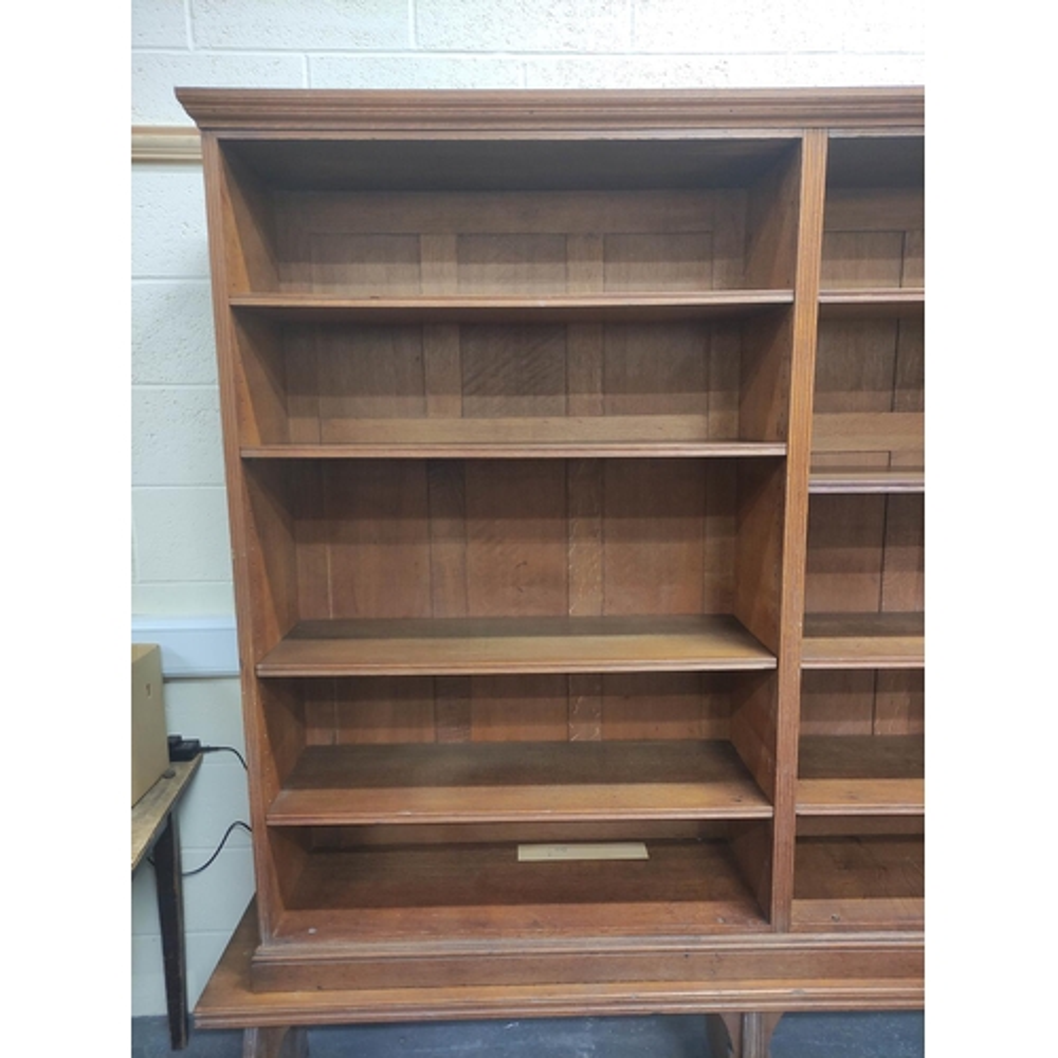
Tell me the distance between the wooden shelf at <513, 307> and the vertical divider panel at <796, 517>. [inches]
25.1 in
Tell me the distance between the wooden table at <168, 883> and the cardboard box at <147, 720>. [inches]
16.1 in
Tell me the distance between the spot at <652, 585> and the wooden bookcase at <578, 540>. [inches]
7.6 in
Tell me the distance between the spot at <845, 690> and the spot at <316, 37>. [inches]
71.4 in
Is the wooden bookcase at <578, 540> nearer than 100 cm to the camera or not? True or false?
false
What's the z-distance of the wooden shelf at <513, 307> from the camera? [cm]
147.0 cm
